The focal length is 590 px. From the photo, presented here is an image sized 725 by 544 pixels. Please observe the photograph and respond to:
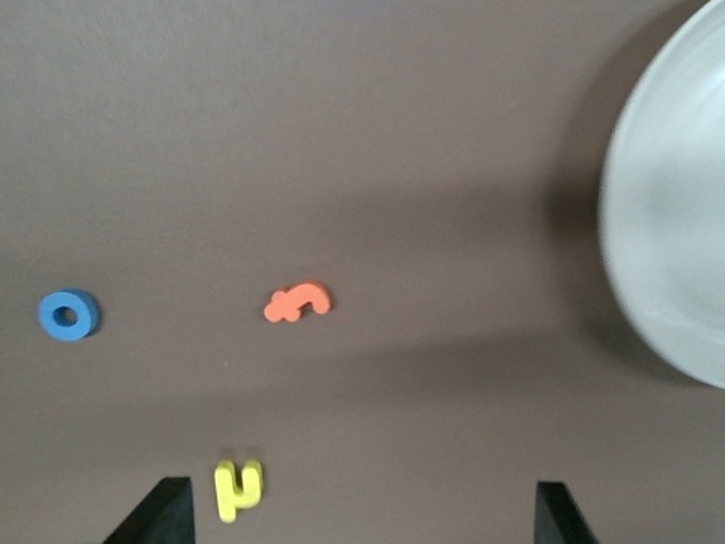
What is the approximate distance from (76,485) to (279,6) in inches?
10.52

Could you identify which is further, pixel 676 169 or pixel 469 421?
pixel 469 421

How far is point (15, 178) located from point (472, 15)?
21.9 cm

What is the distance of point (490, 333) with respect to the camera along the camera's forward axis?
0.956 ft

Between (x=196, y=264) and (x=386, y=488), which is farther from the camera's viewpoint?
(x=386, y=488)

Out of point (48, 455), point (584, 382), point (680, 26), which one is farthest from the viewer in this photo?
point (48, 455)

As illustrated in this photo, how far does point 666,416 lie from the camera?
300mm

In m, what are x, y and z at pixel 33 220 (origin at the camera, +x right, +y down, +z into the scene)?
(-0.153, -0.024, 0.284)

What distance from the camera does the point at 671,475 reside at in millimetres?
310

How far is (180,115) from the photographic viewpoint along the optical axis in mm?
269

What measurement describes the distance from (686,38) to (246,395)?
10.35 inches

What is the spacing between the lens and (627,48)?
0.826 ft

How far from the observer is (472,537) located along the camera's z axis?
1.067 feet

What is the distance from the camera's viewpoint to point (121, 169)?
27.6 centimetres

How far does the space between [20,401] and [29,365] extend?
2.2 cm

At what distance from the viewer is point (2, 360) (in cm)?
30.4

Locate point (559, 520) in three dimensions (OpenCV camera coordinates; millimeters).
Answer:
(43, 54, 123)

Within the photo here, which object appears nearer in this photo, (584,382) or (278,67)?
(278,67)

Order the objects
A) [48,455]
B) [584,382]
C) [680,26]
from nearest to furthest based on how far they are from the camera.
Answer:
[680,26]
[584,382]
[48,455]

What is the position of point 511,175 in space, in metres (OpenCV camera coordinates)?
(0.070, -0.045, 0.269)

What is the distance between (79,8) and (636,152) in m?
0.250

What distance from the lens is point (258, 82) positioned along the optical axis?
0.264 m

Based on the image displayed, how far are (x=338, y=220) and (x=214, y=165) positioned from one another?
0.062 meters
